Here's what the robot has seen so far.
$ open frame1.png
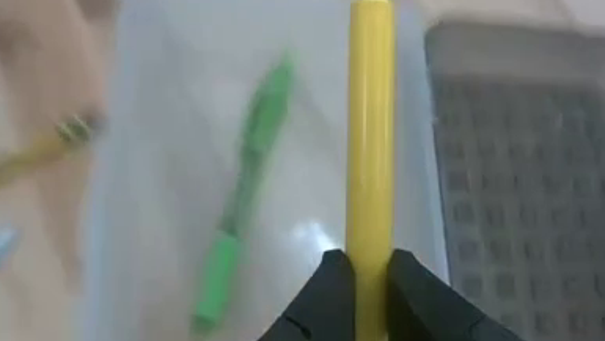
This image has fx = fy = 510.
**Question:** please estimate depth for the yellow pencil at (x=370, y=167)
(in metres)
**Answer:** 0.098 m

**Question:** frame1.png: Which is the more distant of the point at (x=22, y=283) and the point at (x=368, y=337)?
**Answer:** The point at (x=22, y=283)

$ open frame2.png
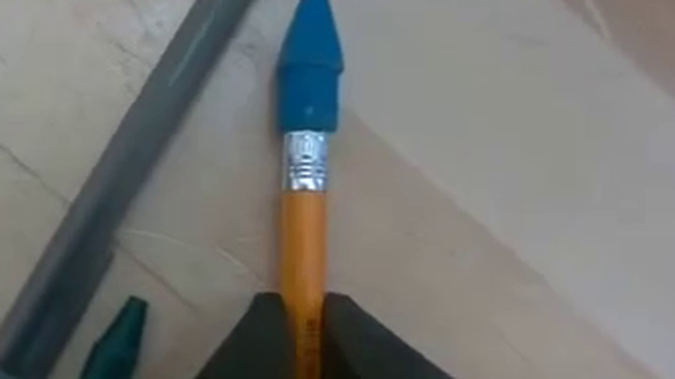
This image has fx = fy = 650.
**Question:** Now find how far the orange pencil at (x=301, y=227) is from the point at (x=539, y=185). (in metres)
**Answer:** 0.047 m

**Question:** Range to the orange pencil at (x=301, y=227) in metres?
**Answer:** 0.104 m

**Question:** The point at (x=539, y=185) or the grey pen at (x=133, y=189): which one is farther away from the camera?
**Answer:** The point at (x=539, y=185)

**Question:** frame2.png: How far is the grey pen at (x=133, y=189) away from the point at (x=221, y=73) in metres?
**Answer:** 0.025 m

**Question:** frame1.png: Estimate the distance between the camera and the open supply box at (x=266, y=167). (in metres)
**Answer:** 0.230 m

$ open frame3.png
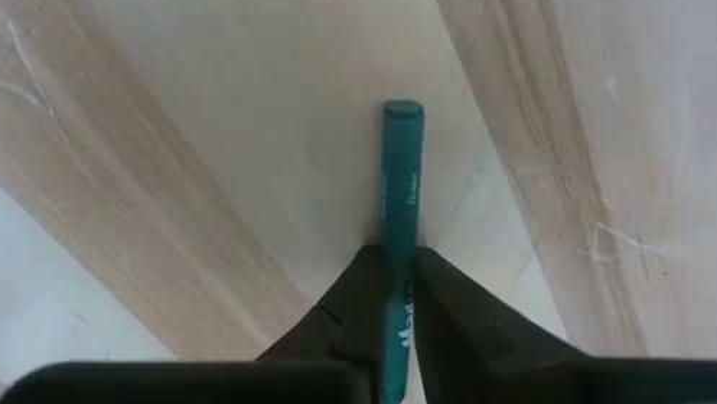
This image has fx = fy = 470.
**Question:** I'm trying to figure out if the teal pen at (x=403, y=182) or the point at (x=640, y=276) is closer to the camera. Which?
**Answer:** The teal pen at (x=403, y=182)

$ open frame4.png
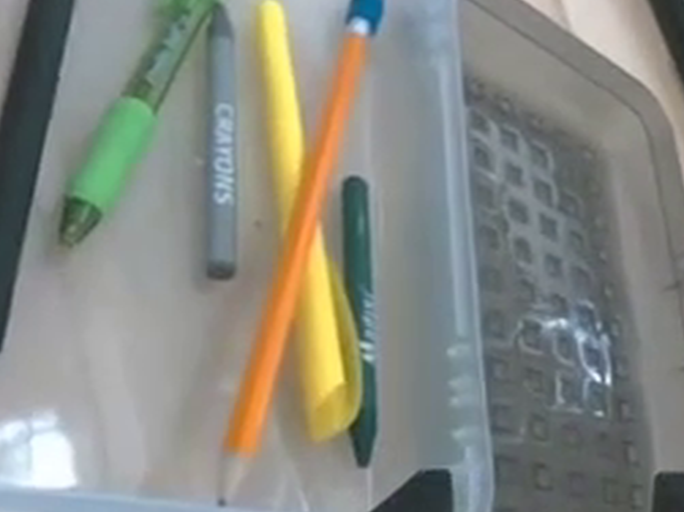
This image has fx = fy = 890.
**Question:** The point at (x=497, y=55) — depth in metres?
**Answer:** 0.353 m

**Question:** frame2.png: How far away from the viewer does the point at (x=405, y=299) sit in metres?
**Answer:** 0.115 m

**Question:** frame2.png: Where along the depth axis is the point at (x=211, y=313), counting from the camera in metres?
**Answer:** 0.105 m

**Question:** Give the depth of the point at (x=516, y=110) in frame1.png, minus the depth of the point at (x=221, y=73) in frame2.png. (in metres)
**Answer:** 0.157 m

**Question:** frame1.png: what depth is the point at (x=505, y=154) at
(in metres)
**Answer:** 0.254 m

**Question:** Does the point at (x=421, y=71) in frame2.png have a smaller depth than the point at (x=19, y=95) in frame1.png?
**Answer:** Yes

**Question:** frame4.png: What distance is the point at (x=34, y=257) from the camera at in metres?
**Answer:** 0.212 m

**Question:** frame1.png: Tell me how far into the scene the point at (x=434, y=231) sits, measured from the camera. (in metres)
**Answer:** 0.202 m

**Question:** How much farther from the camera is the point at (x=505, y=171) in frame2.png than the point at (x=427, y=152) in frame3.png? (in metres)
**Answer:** 0.027 m

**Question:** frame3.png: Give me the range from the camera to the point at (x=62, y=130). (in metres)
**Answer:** 0.082 m

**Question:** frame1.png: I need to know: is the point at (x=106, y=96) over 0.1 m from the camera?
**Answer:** Yes

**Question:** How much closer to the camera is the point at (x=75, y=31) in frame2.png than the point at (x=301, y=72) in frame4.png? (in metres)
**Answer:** 0.187 m

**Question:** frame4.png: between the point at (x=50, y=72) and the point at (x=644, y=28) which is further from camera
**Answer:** The point at (x=644, y=28)

